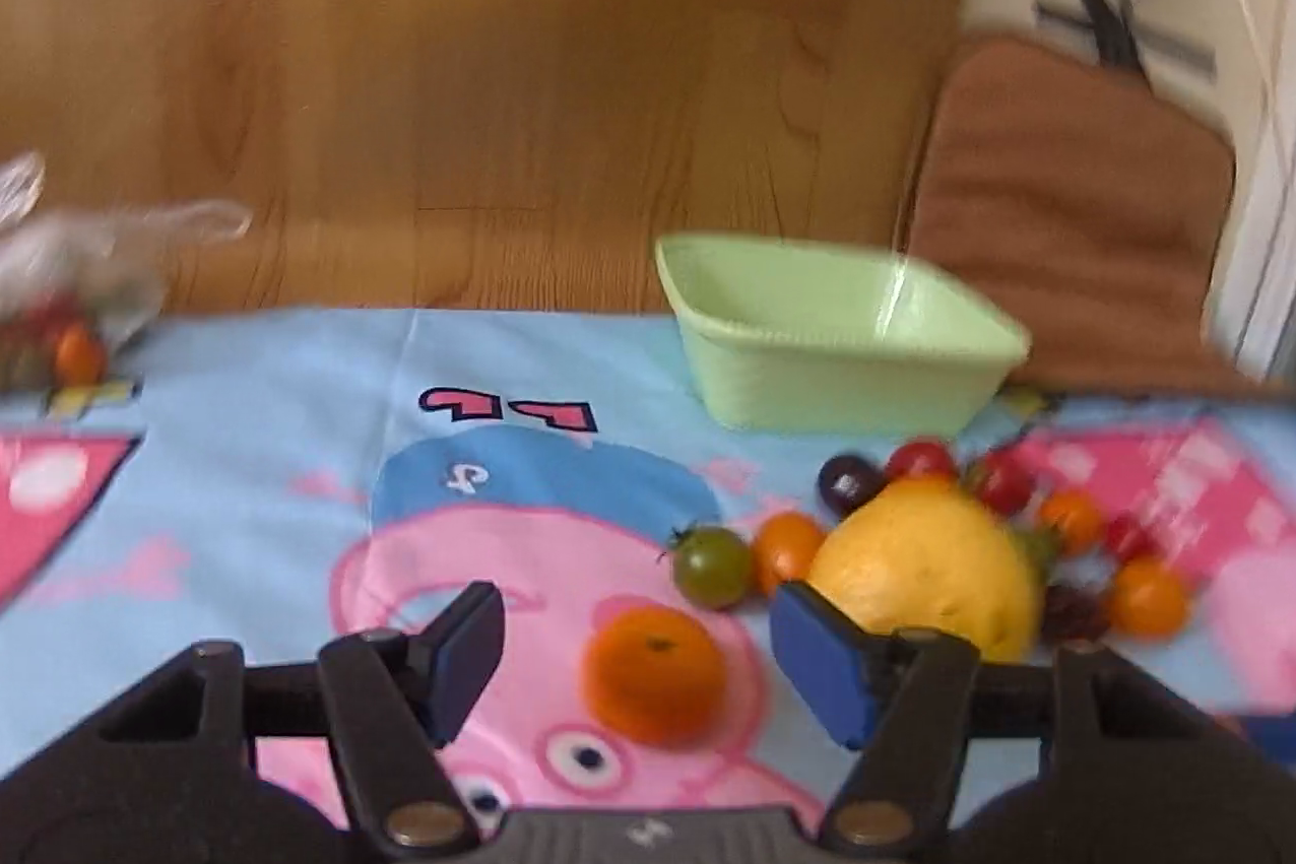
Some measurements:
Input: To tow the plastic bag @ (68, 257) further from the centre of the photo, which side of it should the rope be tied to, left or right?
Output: Left
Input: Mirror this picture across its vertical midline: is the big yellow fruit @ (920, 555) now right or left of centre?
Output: Left
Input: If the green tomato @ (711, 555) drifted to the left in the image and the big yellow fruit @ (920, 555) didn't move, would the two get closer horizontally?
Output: No
